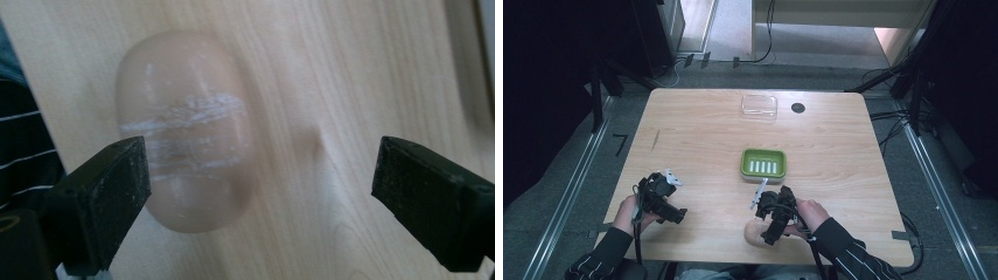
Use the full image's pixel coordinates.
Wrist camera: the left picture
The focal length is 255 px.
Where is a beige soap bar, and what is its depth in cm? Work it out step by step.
Position in the image: (183, 132)
Edges: (170, 33), (203, 231)
Size in pixels = sqrt((203 - 170)**2 + (231 - 33)**2) = 201 px
Actual size ~ 9.6 cm
Depth = focal length * actual size / size in pixels = 255 * 9.6 / 201 = 12.2 cm
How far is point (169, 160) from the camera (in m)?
0.104
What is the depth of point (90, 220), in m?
0.060
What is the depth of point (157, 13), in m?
0.124
